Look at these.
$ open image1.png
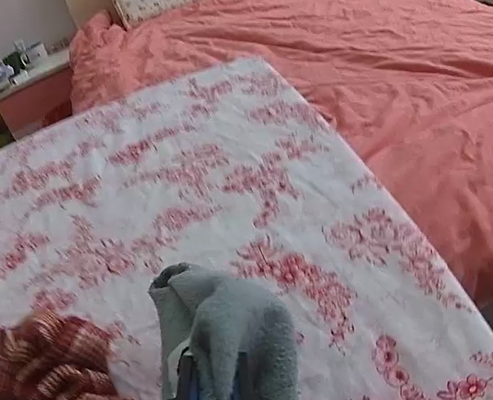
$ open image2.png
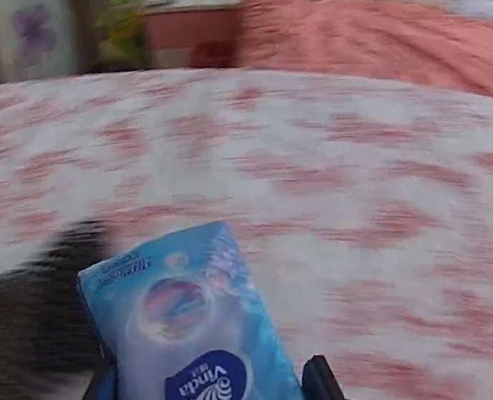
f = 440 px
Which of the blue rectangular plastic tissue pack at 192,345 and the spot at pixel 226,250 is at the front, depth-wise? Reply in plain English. Out of the blue rectangular plastic tissue pack at 192,345 and the spot at pixel 226,250, closest to the camera is the blue rectangular plastic tissue pack at 192,345.
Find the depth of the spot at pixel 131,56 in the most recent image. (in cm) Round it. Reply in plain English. From the lens, the spot at pixel 131,56 in the most recent image is about 207 cm away.
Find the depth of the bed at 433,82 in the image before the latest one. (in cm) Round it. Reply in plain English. Relative to the camera, the bed at 433,82 in the image before the latest one sits at a depth of 88 cm.
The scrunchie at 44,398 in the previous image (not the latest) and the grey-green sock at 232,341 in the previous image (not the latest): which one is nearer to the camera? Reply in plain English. Of the grey-green sock at 232,341 in the previous image (not the latest) and the scrunchie at 44,398 in the previous image (not the latest), the one nearer the lens is the grey-green sock.
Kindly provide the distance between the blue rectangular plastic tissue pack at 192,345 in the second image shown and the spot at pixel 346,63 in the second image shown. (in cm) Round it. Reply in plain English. A straight line from the blue rectangular plastic tissue pack at 192,345 in the second image shown to the spot at pixel 346,63 in the second image shown would be 112 cm long.
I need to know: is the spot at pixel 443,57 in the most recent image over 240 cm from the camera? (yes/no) no
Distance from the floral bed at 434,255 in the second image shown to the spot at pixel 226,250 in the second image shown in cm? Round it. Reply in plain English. The spot at pixel 226,250 in the second image shown and the floral bed at 434,255 in the second image shown sit about 13 cm from each other.
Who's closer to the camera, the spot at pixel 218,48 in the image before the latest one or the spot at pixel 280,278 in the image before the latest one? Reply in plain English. Between the spot at pixel 218,48 in the image before the latest one and the spot at pixel 280,278 in the image before the latest one, the one more in the foreground is the spot at pixel 280,278 in the image before the latest one.
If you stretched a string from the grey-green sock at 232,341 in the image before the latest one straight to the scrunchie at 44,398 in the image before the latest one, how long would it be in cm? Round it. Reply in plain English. Taking depth into account, the grey-green sock at 232,341 in the image before the latest one and the scrunchie at 44,398 in the image before the latest one are 8 cm apart.
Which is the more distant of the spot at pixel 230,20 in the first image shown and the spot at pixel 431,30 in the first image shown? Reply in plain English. Seen from the camera, of the spot at pixel 230,20 in the first image shown and the spot at pixel 431,30 in the first image shown the further one is the spot at pixel 230,20 in the first image shown.
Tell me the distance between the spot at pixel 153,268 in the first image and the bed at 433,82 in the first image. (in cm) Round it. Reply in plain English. The actual distance between the spot at pixel 153,268 in the first image and the bed at 433,82 in the first image is close to 85 cm.
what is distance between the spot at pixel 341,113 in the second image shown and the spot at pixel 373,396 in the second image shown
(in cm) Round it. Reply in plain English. The actual distance between the spot at pixel 341,113 in the second image shown and the spot at pixel 373,396 in the second image shown is close to 22 cm.
